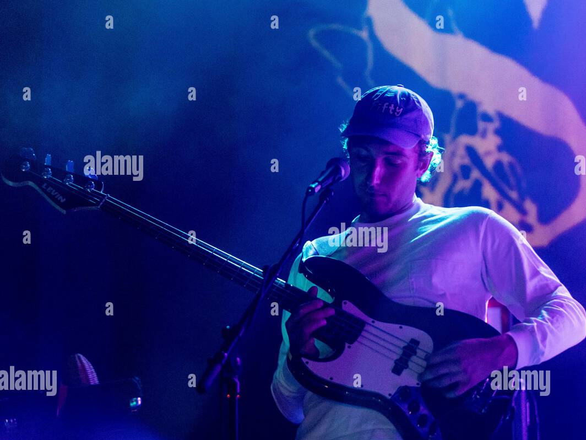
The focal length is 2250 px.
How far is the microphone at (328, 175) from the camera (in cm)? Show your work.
Opposite edges: (306, 190), (349, 167)
Real span across the line of sight ≈ 10.5 cm
Span in the image = √((349 − 306)² + (190 − 167)²) = 49 px
Depth = focal length × real span / span in the image = 2250 × 10.5 / 49 = 482.1 cm
